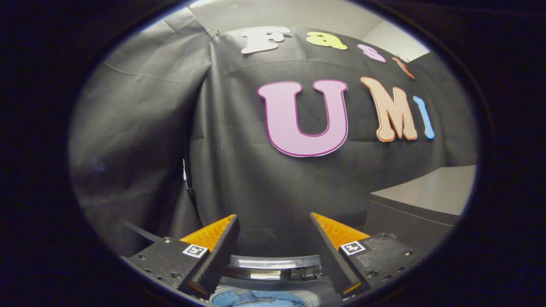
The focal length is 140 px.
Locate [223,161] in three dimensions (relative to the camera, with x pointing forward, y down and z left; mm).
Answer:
(355, 7, 142)

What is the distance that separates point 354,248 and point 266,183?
0.984 ft

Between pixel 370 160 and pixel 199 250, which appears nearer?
pixel 199 250

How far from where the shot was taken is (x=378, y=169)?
346mm

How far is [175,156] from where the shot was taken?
326 millimetres

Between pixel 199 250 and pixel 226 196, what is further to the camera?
pixel 226 196

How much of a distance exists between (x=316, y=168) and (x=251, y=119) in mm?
230

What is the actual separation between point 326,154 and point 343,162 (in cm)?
5.8

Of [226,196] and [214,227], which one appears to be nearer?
[214,227]

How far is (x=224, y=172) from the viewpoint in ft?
1.157

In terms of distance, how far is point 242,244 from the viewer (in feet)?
1.101

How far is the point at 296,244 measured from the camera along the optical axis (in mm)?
333

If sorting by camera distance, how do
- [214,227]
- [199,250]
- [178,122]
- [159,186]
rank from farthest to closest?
1. [178,122]
2. [159,186]
3. [214,227]
4. [199,250]

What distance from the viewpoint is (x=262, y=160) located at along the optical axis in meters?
0.356

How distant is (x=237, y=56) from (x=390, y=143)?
0.667 metres

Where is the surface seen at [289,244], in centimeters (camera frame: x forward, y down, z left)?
(33.3, 28.5, -3.9)

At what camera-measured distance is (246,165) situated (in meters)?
0.356

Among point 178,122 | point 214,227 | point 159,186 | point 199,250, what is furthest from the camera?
point 178,122

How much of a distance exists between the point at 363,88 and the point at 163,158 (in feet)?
2.220

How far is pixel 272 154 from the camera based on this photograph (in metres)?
0.357

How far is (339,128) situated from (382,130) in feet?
0.559

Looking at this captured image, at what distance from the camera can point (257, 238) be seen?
0.338 metres

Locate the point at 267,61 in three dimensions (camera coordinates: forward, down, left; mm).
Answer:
(380, -398, 33)
